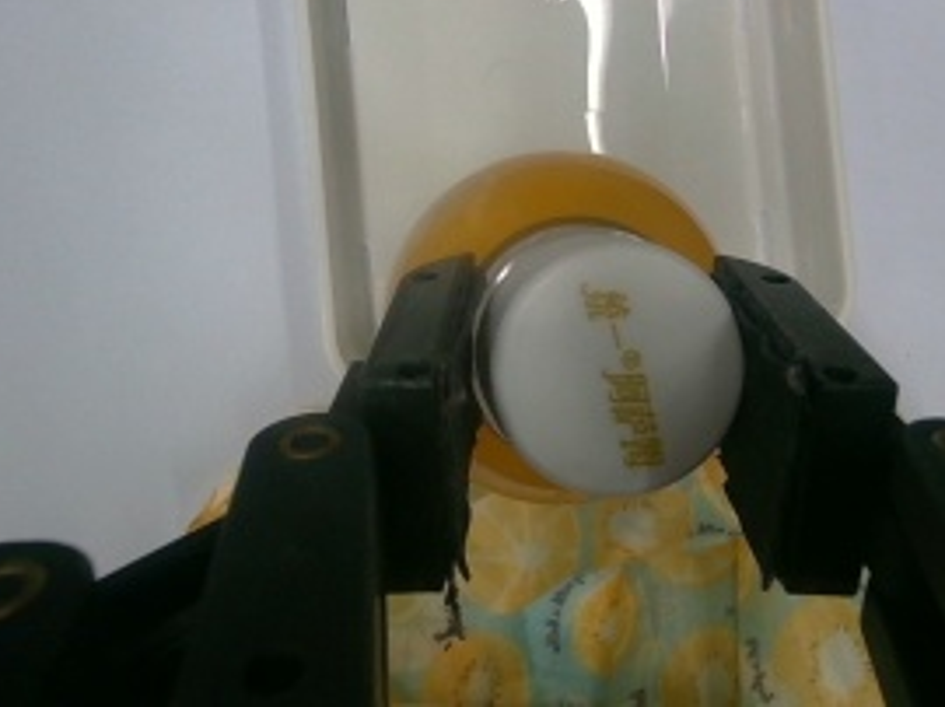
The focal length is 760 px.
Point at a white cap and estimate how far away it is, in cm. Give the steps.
Position in the image: (607, 337)
Edges: (477, 360), (740, 360)
Span in pixels = 740 - 477 = 263 px
Physical span ≈ 3.1 cm
Distance from the camera = focal length × physical span / span in pixels = 760 × 3.1 / 263 = 9.0 cm
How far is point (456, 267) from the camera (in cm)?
10.6
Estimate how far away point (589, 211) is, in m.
0.126
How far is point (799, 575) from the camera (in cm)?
8.0
